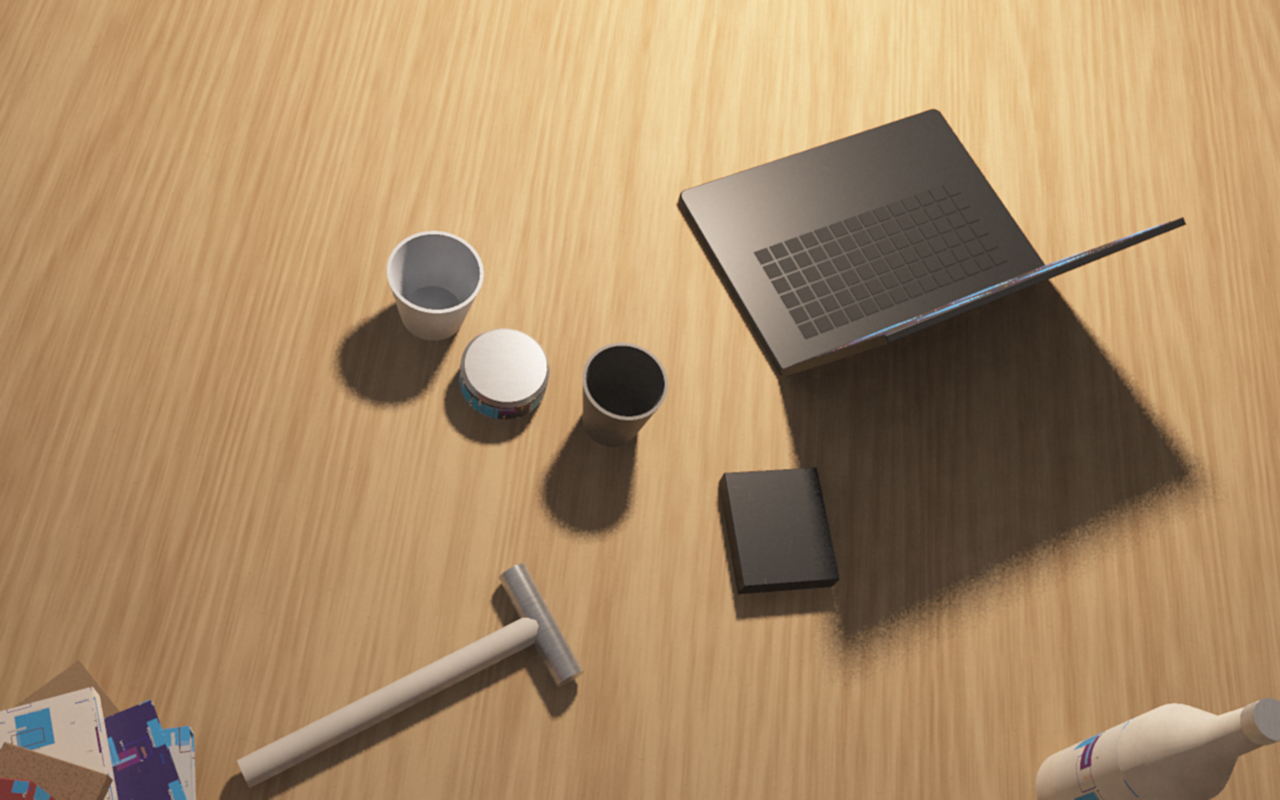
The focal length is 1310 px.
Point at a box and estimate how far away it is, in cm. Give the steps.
Position in the image: (778, 530)
Edge pixels: (768, 470), (789, 589)
Size in the image = sqrt((789 - 768)^2 + (589 - 470)^2) = 121 px
Physical size: about 11.7 cm
Depth = focal length * physical size / size in the image = 1310 * 11.7 / 121 = 126.7 cm
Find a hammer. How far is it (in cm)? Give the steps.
Position in the image: (429, 680)
Edge pixels: (248, 784), (553, 617)
Size in the image = sqrt((553 - 248)^2 + (784 - 617)^2) = 348 px
Physical size: about 28.3 cm
Depth = focal length * physical size / size in the image = 1310 * 28.3 / 348 = 106.5 cm
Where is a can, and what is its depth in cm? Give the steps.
Position in the image: (504, 373)
Edge pixels: (498, 418), (509, 328)
Size in the image = sqrt((509 - 498)^2 + (418 - 328)^2) = 91 px
Physical size: about 8.9 cm
Depth = focal length * physical size / size in the image = 1310 * 8.9 / 91 = 128.1 cm
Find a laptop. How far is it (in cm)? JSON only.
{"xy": [868, 241], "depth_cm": 140.9}
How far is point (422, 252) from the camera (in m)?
1.260
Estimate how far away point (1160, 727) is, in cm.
101.5
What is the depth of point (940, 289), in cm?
139.8
